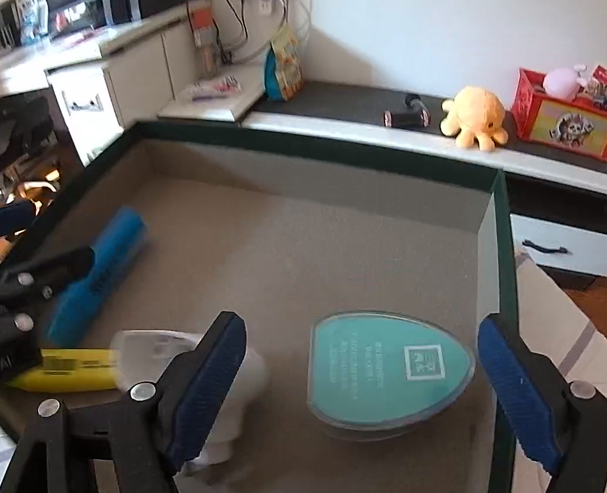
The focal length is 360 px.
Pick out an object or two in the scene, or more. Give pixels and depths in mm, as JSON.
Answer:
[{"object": "blue highlighter", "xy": [99, 275], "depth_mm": 206}, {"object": "yellow highlighter", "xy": [67, 370], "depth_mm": 164}, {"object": "yellow plush octopus", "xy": [476, 115], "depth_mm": 808}, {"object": "striped sheet", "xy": [573, 327], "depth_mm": 170}, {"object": "teal drop-shaped case", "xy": [390, 369], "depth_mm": 140}, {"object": "green-rimmed box", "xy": [502, 269], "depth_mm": 153}]

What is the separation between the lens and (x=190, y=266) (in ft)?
0.745

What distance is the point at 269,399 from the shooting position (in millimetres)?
166

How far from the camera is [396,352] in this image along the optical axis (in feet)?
0.477

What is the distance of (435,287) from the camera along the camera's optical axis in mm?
203

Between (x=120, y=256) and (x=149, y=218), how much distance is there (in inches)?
1.83

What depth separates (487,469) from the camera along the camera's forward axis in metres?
0.104

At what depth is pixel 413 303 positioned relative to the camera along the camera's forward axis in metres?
0.197

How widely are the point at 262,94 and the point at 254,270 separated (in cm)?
98.6

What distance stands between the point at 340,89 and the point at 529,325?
1099mm

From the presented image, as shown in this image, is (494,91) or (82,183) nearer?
(82,183)

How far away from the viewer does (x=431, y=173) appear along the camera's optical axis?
21.2cm

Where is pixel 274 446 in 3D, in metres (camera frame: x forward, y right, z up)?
(0.149, -0.016, -0.092)

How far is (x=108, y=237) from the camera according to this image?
217 mm

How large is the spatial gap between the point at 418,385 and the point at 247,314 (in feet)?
0.340

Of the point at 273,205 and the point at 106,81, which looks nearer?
the point at 273,205

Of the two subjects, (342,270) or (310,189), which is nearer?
(342,270)

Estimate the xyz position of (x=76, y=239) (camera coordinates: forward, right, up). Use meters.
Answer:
(0.228, -0.167, 0.002)
